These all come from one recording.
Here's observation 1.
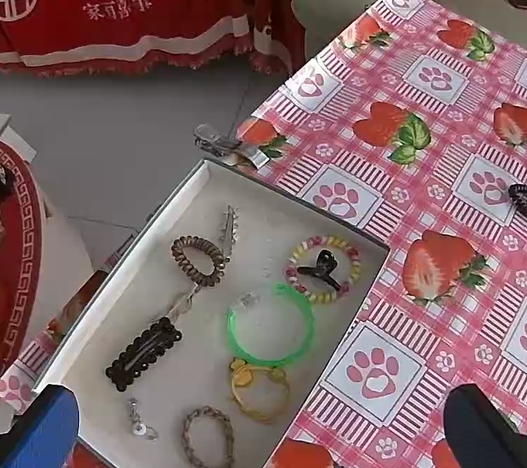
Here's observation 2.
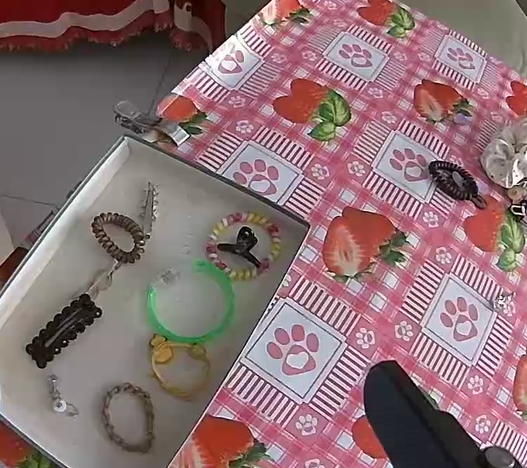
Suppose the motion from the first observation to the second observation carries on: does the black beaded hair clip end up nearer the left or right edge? Left.
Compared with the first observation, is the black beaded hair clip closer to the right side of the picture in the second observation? No.
